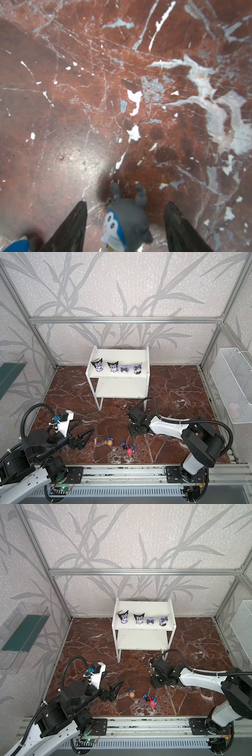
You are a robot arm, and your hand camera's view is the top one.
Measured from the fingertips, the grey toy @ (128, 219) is 0.8 cm away.
